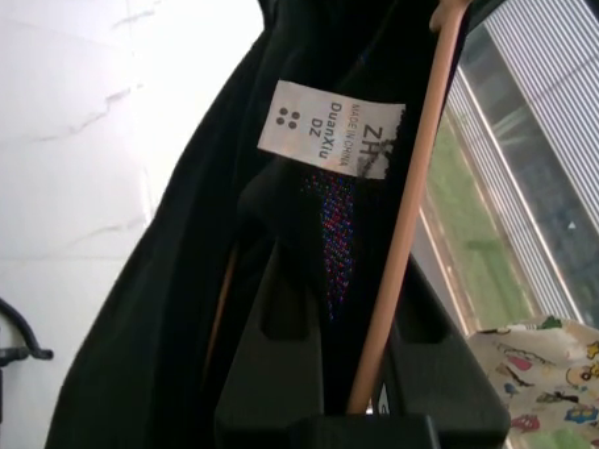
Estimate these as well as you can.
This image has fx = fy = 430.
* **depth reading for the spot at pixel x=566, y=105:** 123.6 cm
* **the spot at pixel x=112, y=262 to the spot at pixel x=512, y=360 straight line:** 97.8 cm
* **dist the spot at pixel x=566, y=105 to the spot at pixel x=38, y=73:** 153.6 cm
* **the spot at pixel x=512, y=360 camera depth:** 49.4 cm
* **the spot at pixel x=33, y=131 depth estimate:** 113.4 cm
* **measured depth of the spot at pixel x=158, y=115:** 143.4 cm
